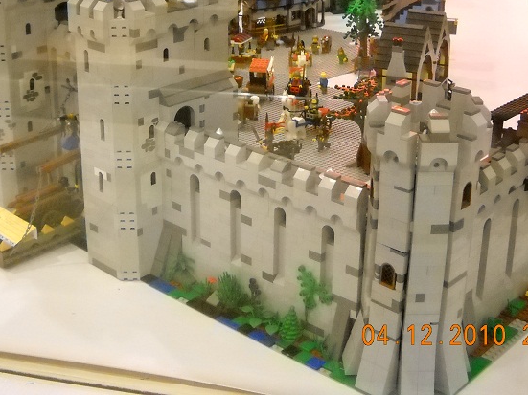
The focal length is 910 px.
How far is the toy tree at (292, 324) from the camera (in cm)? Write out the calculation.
Opposite edges: (290, 307), (290, 344)
True span ≈ 3.8 cm
Apparent span = 344 − 307 = 37 px
Distance from the camera = focal length × true span ÷ apparent span = 910 × 3.8 ÷ 37 = 93.5 cm
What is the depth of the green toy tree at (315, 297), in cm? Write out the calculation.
Opposite edges: (298, 267), (309, 316)
True span ≈ 5.2 cm
Apparent span = √((309 − 298)² + (316 − 267)²) = 50 px
Distance from the camera = focal length × true span ÷ apparent span = 910 × 5.2 ÷ 50 = 94.6 cm
